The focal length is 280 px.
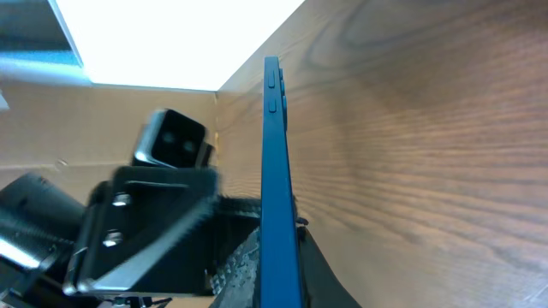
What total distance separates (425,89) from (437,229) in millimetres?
132

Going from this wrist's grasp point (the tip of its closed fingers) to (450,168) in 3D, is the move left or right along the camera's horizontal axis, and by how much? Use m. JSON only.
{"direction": "right", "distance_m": 0.159}

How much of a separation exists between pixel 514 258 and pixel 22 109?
0.960 m

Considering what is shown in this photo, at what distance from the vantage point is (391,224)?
30.2 centimetres

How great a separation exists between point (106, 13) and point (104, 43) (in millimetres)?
123

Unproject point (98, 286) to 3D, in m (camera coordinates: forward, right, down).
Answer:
(0.124, -0.077, 0.060)

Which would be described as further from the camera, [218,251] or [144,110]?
[144,110]

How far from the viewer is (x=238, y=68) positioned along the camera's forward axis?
0.715m

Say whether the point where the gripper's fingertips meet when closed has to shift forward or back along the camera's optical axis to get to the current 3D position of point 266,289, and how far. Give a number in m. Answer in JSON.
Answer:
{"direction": "back", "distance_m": 0.035}

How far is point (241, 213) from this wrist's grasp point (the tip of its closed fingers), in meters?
0.099

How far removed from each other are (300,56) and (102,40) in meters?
0.412

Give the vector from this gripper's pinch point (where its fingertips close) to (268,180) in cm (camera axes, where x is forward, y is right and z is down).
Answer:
(-1.1, -0.1, -2.7)

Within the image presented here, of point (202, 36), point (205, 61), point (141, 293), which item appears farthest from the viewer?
point (205, 61)

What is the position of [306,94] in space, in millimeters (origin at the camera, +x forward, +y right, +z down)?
(443, 57, -93)

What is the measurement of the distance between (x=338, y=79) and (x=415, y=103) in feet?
0.406

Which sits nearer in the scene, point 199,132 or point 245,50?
point 199,132

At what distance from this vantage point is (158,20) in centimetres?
48.9

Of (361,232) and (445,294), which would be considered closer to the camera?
(445,294)

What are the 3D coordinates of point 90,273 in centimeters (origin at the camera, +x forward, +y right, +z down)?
(12.8, -8.4, 5.6)

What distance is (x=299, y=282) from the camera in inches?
2.39

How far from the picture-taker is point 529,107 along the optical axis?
19.4cm

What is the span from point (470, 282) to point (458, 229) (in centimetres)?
4.3

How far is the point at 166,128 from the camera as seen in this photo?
0.203 metres

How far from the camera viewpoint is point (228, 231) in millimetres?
194

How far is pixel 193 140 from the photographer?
216 mm

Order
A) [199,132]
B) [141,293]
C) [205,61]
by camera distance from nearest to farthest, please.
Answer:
[141,293] → [199,132] → [205,61]

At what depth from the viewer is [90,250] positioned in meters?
0.137
